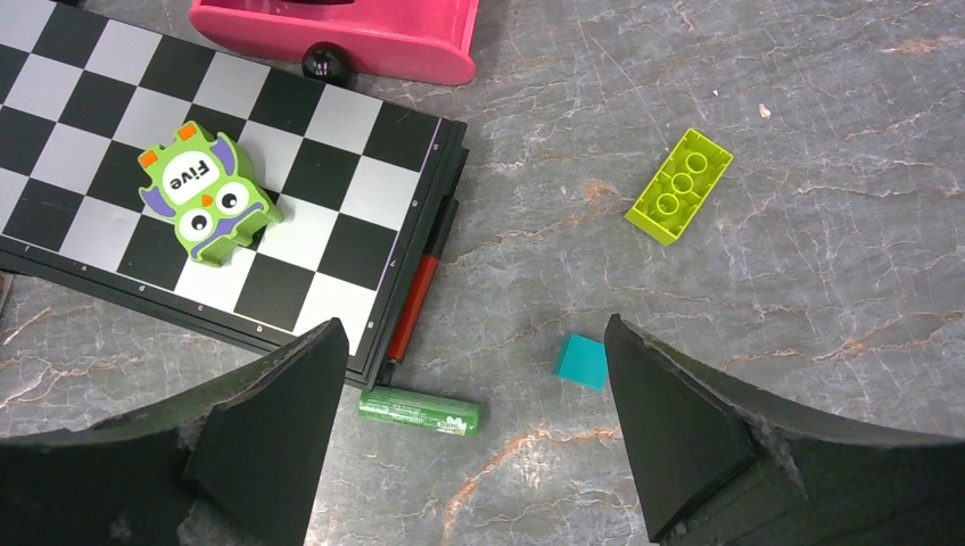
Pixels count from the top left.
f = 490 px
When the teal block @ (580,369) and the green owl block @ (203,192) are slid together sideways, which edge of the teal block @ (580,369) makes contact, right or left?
Left
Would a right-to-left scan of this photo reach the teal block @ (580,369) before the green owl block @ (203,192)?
Yes
